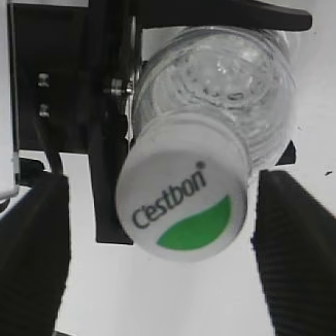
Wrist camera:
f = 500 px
Say whether the bottle at (224,87) is left of the gripper. True or false? Answer: false
From where this photo was taken, how far away is the bottle at (224,87)? Round it. Tell me briefly. Answer: 18 centimetres or so.
